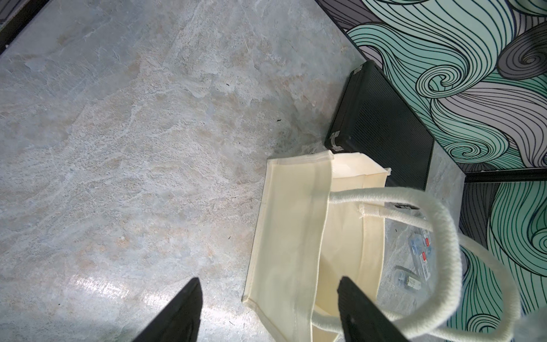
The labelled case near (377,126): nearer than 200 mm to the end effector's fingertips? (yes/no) no
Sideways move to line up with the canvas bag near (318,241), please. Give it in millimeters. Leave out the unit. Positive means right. 55
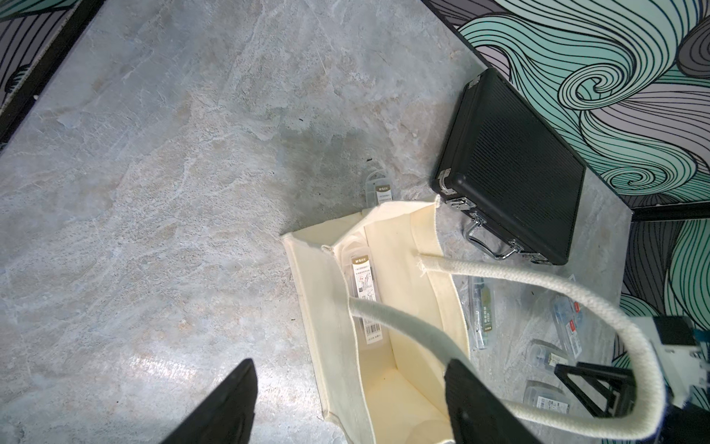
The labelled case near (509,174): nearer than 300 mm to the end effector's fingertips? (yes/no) no
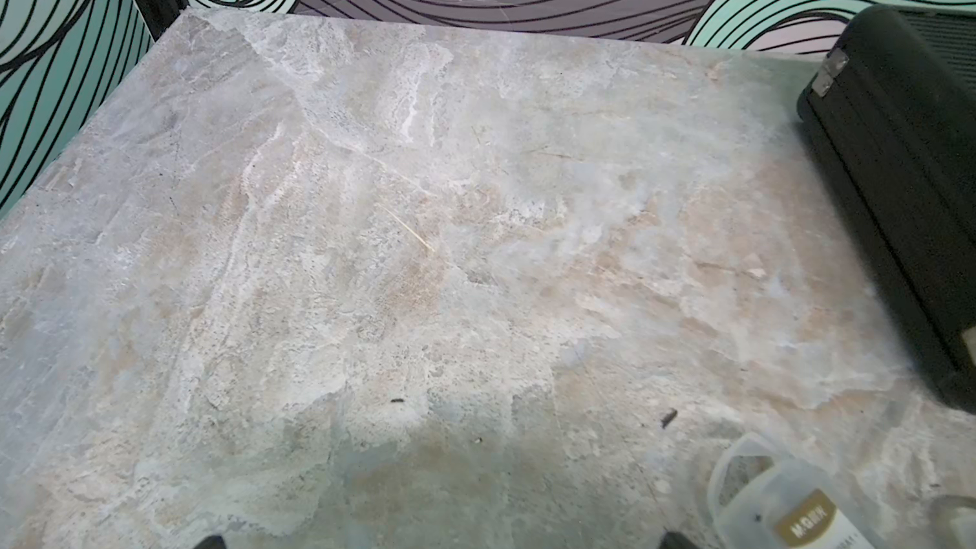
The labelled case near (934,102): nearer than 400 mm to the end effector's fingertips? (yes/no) yes
